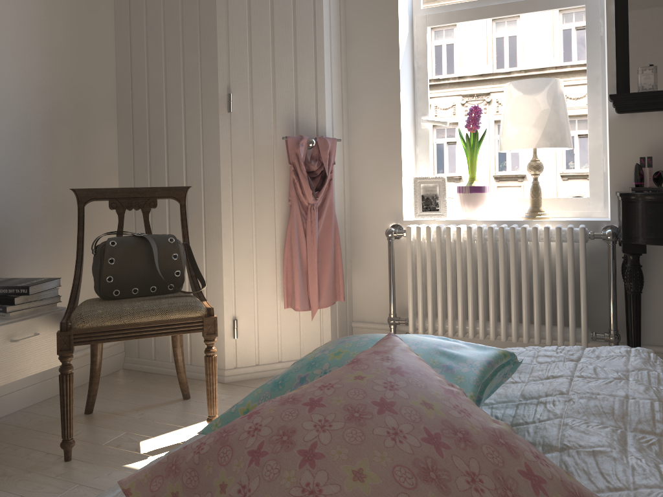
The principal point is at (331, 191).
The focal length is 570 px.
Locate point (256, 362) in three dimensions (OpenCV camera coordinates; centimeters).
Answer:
(-35, 79, 265)

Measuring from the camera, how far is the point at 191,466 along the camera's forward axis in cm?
57

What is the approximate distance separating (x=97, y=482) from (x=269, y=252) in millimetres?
1190

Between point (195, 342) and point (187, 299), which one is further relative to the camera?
point (195, 342)

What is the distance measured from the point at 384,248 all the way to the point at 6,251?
1711 millimetres

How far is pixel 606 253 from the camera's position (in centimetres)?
253

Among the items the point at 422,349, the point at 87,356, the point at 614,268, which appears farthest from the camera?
the point at 87,356

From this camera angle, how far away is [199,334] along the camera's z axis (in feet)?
8.69

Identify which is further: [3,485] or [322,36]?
[322,36]

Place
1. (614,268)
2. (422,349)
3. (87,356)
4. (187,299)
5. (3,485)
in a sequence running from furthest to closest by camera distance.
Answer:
(87,356) → (614,268) → (187,299) → (3,485) → (422,349)

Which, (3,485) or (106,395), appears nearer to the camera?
(3,485)

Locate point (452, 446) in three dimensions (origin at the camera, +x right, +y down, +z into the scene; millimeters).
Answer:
(106, 225, 503)

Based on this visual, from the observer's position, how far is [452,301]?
266cm

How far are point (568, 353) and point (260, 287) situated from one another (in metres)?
1.74

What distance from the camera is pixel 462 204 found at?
2.83 meters

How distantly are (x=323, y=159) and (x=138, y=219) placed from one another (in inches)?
37.4

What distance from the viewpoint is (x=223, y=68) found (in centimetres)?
259

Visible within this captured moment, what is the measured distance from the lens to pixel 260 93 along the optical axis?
265 cm

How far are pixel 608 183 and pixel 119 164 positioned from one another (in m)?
2.37

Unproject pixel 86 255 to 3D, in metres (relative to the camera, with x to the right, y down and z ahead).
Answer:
(-1.13, 0.30, 2.64)

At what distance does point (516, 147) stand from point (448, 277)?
0.68 metres

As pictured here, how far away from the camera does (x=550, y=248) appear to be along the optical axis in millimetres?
2483

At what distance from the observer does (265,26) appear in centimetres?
266
